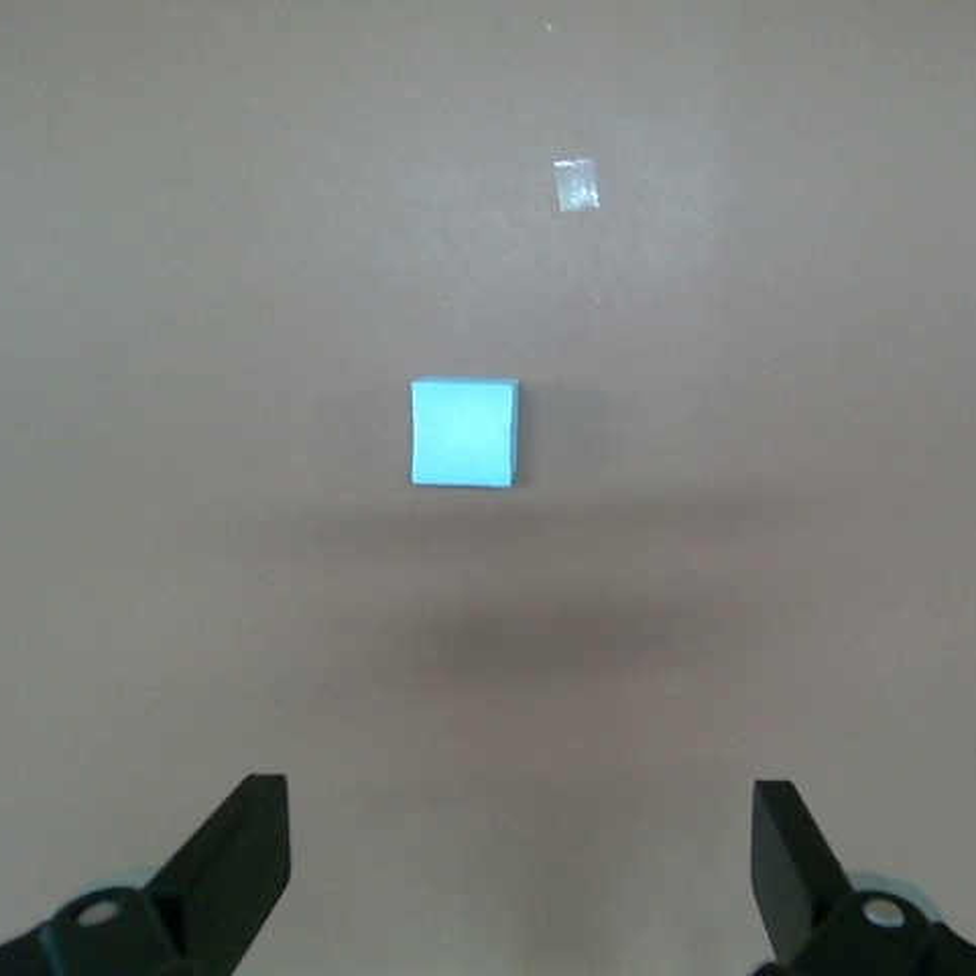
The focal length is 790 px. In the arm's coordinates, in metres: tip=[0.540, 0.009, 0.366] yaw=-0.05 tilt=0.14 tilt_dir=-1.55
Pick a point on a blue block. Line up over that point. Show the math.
Blue block: pixel (466, 417)
Going straight down, the gripper lands at: (552, 463)
Gap right in the picture ≈ -0.049 m
Gap up in the picture ≈ 0.040 m
Picture right, in the arm's axes = (cos(yaw), sin(yaw)) = (cos(-0.05), sin(-0.05)) = (0.999, -0.050)
Picture up, in the arm's axes = (-sin(yaw), cos(yaw)) = (0.050, 0.999)
Move = gap right × picture right + gap up × picture up = -0.049 × (0.999, -0.050) + 0.040 × (0.050, 0.999) = (-0.047, 0.042) m
Target = tip + move = (0.540, 0.009) + (-0.047, 0.042) = (0.493, 0.051) m
Distance to move = √((-0.047)² + 0.042²) = 0.063 m
Lined up before the move (within 0.02 m)? 0.063 ≥ 0.02, so no
